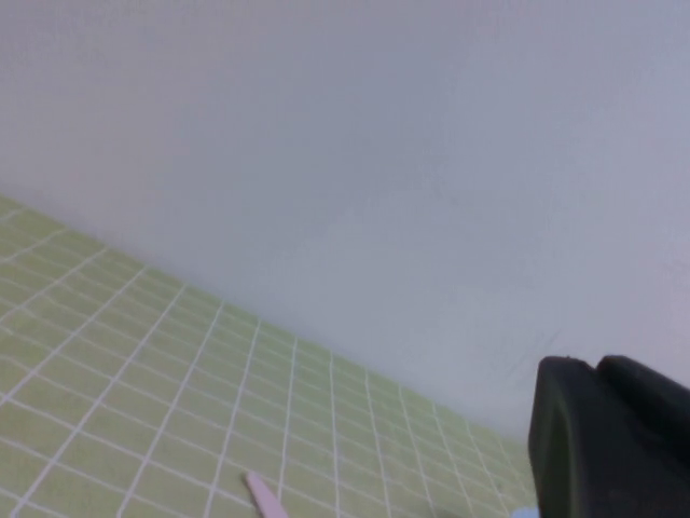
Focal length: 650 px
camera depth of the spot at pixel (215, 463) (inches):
18.6
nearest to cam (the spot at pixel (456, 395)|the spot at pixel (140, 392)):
spot at pixel (140, 392)
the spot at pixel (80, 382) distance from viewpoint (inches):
18.9
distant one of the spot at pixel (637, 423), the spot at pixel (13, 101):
spot at pixel (13, 101)
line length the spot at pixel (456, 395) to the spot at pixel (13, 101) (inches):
23.9
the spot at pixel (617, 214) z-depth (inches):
30.2
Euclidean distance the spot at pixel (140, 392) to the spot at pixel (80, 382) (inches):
1.8
